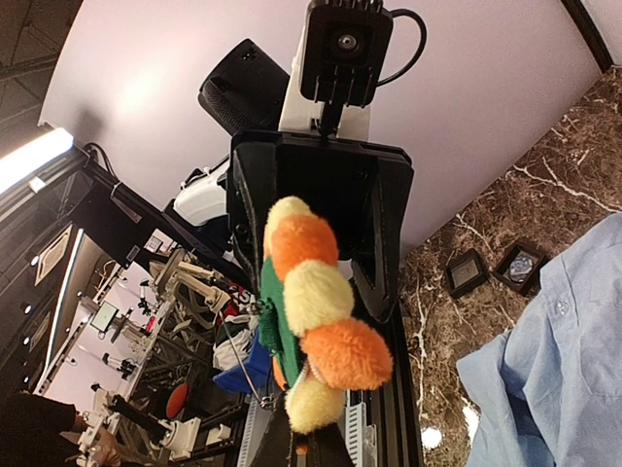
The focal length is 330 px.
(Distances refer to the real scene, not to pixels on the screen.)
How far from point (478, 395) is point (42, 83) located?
342.5cm

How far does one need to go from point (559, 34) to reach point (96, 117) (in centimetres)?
103.3

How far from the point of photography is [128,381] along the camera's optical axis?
3058 millimetres

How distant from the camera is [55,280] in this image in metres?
4.247

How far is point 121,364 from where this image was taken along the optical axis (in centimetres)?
322.9

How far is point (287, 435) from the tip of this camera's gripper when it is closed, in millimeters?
25

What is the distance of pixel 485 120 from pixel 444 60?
0.143 meters

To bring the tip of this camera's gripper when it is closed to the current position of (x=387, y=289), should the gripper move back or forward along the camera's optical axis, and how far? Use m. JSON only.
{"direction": "forward", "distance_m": 0.028}

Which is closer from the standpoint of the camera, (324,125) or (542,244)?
(324,125)

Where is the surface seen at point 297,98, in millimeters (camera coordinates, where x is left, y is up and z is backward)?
(2, 74, -172)

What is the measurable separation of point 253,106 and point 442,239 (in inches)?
21.38

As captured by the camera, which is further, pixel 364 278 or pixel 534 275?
pixel 534 275

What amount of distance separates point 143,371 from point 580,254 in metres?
3.677

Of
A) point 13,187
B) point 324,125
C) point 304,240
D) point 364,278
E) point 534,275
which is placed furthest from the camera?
point 13,187

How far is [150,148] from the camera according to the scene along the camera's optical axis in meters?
0.686

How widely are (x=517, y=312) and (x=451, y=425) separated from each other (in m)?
0.185

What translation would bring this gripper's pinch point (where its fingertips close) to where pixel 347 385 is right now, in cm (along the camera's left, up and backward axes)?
(-0.9, 2.1, 3.1)

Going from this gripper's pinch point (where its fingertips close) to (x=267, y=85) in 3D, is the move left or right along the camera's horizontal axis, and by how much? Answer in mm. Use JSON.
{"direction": "left", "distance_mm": 24}

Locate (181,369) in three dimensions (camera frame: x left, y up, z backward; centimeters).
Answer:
(136.0, -152.2, -337.7)

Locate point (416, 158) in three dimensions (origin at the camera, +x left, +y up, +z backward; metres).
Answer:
(-0.229, 0.151, -0.629)

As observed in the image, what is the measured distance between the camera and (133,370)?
3.176 metres

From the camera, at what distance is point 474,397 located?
328mm

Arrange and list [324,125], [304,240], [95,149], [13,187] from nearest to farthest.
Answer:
[304,240] < [324,125] < [13,187] < [95,149]

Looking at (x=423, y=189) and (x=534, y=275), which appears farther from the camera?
(x=423, y=189)

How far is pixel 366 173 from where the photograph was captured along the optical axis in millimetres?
165

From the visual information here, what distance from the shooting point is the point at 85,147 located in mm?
697

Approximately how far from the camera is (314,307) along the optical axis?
6.7cm
